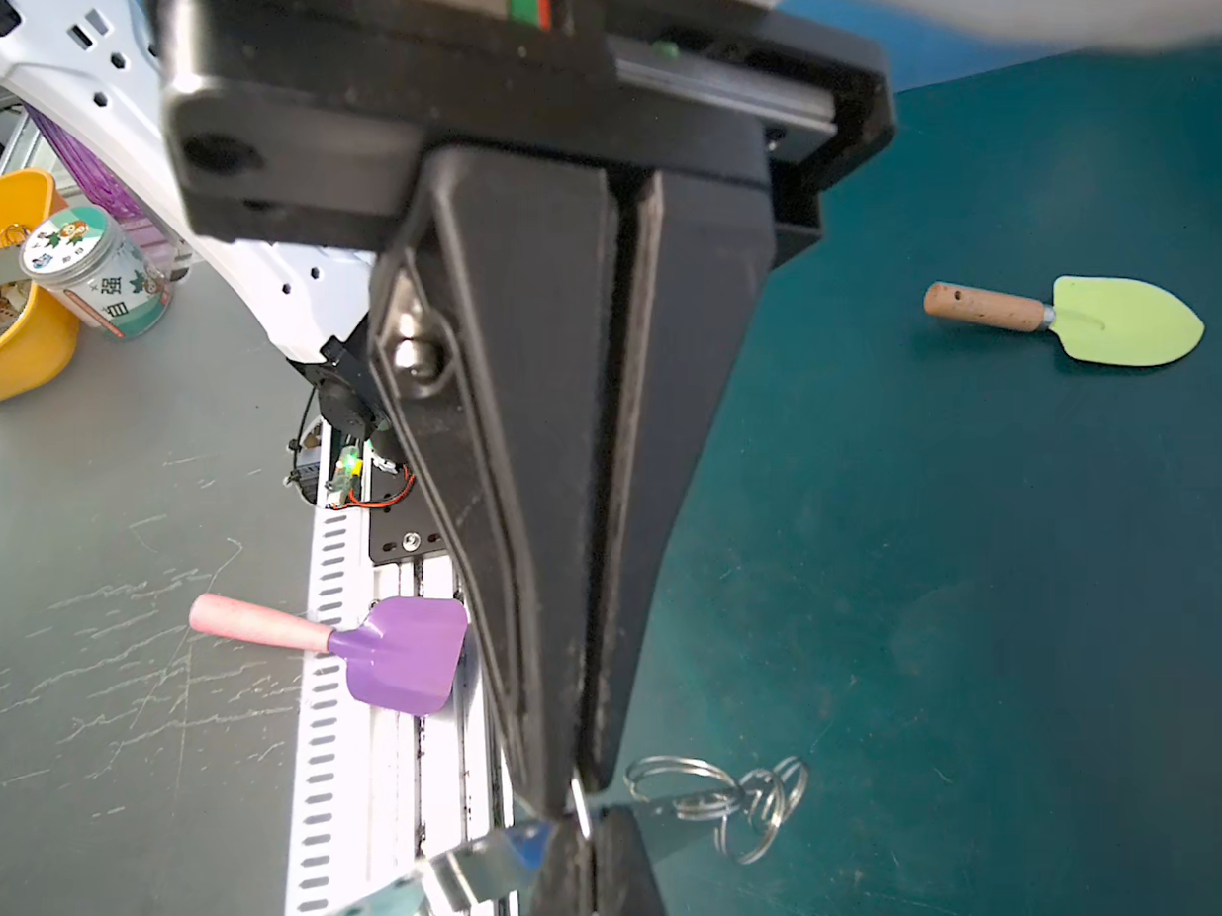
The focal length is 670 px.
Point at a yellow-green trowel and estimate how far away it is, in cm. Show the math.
Pixel: (1124, 322)
Endpoints: (924, 302), (1202, 330)
Span in the image = sqrt((1202 - 924)^2 + (330 - 302)^2) = 279 px
Actual span ≈ 19.7 cm
Distance from the camera = focal length * actual span / span in the image = 670 * 19.7 / 279 = 47.3 cm
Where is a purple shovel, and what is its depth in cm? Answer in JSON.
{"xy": [398, 652], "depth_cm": 44.4}
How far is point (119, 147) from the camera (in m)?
0.299
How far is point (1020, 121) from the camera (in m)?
0.605
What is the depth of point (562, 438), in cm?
8.3
